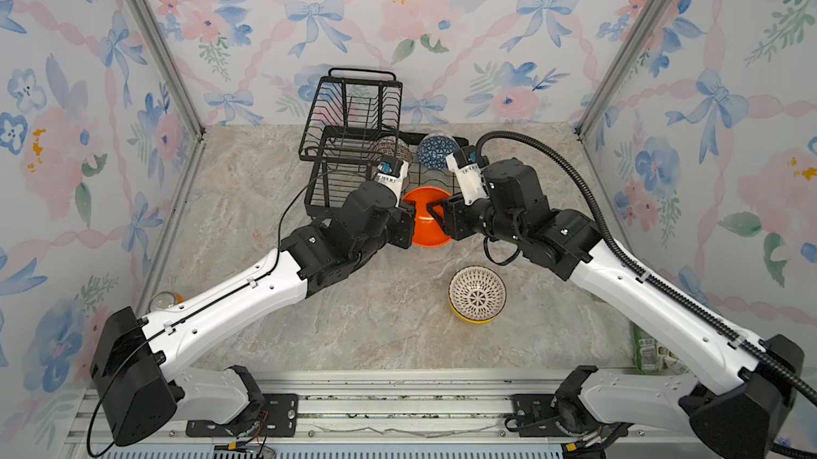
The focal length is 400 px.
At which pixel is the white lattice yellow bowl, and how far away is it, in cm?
(476, 294), 86.8 cm
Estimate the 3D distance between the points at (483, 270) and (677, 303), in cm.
42.9
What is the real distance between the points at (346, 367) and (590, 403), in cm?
43.2
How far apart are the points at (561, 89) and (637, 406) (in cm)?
84.6
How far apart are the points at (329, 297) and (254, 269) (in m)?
0.44
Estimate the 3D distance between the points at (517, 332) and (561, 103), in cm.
68.9
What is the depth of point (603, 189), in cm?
115.5
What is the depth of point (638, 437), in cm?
74.0
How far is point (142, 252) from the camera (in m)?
0.98
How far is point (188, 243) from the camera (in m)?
0.99
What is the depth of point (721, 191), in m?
0.78
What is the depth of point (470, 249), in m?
0.98
